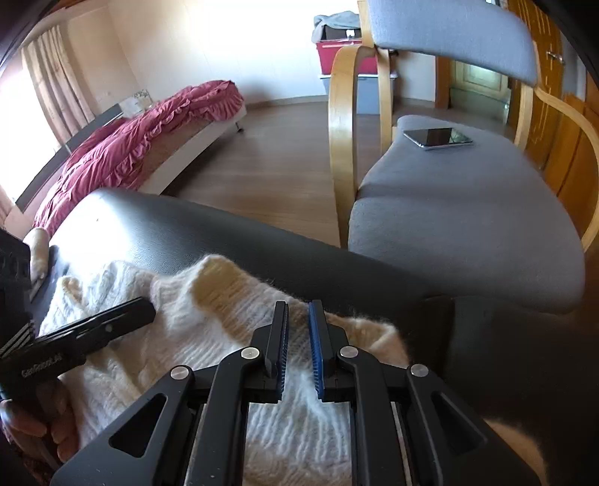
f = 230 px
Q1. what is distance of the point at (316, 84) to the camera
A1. 181.4 centimetres.

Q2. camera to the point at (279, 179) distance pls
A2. 118.2 centimetres.

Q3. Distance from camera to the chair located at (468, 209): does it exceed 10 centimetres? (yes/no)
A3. Yes.

